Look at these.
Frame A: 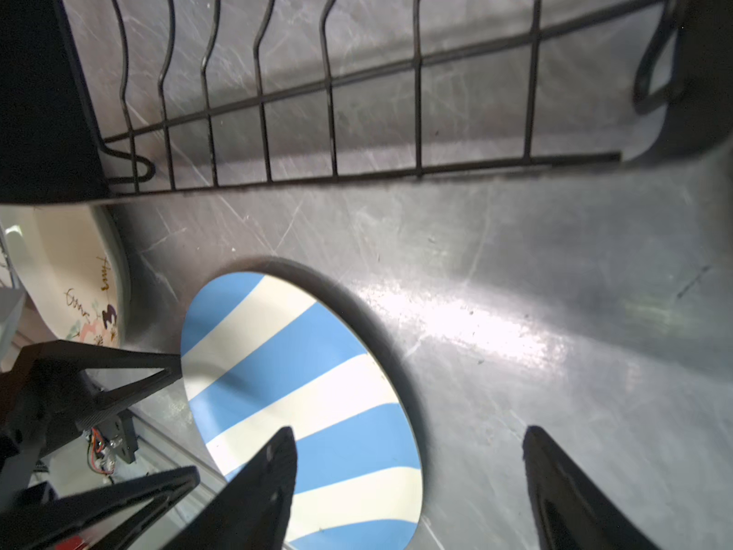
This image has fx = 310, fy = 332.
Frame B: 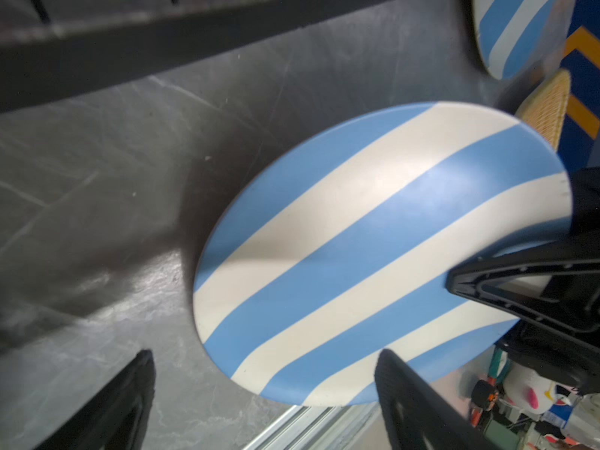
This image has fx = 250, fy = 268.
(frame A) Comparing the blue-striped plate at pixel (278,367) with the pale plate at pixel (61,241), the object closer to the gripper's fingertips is the blue-striped plate.
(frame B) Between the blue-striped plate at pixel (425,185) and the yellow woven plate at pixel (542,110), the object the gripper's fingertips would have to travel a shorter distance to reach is the blue-striped plate.
